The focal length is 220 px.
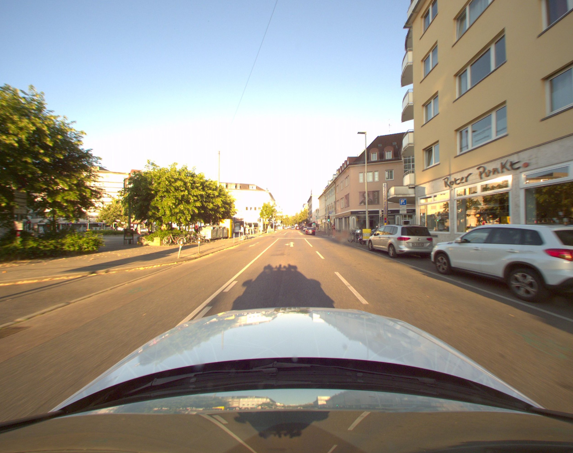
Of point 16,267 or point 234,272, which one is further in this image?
point 16,267

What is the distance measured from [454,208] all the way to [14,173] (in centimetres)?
2172

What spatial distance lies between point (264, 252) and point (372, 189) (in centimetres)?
2689

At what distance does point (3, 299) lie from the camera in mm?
5057

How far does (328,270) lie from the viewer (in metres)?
7.28

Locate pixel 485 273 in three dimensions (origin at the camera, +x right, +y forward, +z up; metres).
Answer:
(5.05, 5.55, -1.18)

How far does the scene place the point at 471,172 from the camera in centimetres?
1118

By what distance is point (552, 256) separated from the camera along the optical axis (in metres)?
4.11

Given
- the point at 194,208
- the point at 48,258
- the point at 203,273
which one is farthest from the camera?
the point at 194,208

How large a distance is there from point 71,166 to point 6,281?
24.1 feet

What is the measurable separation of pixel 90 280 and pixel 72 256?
6.43 m

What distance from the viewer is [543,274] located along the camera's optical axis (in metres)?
4.15

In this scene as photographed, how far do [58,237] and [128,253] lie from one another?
10.7 ft

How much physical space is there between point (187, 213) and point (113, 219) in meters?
28.4

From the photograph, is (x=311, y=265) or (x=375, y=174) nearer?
(x=311, y=265)

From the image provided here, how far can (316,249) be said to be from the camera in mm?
13582

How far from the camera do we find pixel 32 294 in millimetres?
5469

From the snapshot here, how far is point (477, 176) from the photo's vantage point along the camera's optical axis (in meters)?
10.9

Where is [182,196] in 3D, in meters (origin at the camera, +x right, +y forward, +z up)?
(-8.84, 18.73, 2.52)

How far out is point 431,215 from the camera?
52.8 ft

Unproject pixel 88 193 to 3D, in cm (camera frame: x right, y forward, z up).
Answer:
(-997, 1116, 162)

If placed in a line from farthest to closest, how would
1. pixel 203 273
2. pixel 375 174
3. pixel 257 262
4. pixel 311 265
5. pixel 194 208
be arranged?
pixel 375 174
pixel 194 208
pixel 257 262
pixel 311 265
pixel 203 273

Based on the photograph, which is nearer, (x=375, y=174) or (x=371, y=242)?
(x=371, y=242)
